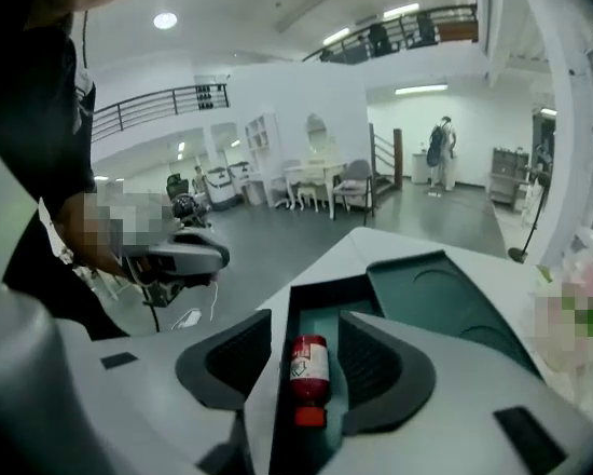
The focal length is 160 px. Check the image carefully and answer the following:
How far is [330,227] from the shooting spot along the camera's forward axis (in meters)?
2.060

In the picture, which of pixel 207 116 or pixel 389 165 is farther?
pixel 207 116

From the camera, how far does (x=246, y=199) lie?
13.285 ft

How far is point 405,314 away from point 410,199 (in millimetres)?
3010

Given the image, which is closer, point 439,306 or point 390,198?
point 439,306

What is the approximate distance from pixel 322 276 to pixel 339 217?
201.3 centimetres

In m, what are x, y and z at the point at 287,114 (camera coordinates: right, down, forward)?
(-0.181, -2.139, 2.458)

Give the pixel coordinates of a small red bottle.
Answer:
(307, 376)

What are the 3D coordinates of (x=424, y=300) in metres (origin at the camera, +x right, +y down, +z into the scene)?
(0.203, 0.102, 0.209)

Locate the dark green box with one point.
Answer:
(281, 428)

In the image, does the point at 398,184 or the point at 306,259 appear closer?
the point at 306,259

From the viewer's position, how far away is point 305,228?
7.159 feet

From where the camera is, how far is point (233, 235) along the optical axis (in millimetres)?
2471

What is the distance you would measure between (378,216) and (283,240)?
1.366m

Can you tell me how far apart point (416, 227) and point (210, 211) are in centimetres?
457.6

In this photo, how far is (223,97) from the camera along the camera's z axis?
3.819 m

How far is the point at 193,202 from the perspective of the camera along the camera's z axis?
1.578 meters

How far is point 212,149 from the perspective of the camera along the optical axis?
4106mm

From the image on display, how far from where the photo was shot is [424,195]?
2.489m
